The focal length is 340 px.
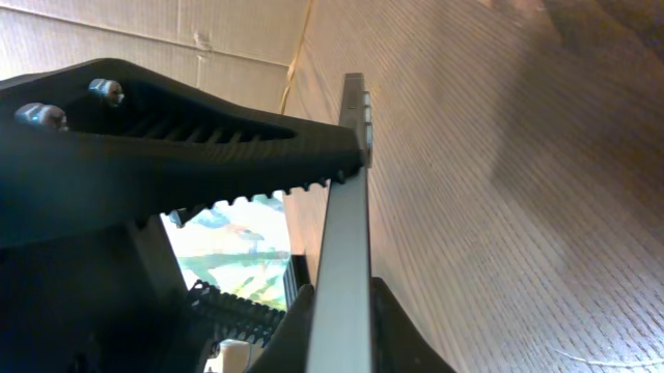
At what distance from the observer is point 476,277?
0.193 m

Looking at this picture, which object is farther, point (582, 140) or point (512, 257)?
point (512, 257)

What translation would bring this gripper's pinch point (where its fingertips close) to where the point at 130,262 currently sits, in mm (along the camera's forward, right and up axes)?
(13, -64, 10)

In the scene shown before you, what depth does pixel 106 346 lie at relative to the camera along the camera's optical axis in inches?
4.13

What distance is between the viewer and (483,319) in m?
0.185

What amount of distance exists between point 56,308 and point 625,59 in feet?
0.682

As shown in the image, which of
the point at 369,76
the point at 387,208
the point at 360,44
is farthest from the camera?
the point at 360,44

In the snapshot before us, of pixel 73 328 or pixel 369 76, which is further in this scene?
pixel 369 76

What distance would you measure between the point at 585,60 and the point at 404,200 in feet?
0.492

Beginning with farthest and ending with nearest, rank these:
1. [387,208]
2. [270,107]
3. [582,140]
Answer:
[270,107]
[387,208]
[582,140]

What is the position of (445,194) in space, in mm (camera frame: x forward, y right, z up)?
(224, 78, -6)

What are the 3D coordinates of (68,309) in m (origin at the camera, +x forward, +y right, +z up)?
(0.089, -0.069, -0.033)

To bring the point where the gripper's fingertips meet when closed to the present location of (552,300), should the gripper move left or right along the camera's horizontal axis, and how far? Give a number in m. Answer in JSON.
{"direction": "right", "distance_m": 0.101}

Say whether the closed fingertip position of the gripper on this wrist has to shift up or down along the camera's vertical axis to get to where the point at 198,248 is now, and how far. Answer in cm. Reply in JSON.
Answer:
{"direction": "down", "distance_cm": 15.9}

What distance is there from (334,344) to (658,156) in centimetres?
13.7

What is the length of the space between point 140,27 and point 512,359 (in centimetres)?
69.6

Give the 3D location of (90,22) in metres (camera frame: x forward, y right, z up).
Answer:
(0.567, -0.405, 0.277)

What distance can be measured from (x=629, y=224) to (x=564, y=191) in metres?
0.028

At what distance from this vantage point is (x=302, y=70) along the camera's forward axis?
23.94 inches

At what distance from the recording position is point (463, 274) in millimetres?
203

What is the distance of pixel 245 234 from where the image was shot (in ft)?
3.339

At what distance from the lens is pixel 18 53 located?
580mm

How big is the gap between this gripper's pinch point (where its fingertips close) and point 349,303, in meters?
0.032

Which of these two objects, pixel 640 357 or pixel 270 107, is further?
pixel 270 107

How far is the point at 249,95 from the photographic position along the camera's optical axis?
2.330ft

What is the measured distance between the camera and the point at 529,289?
0.528 ft

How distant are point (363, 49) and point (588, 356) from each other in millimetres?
328
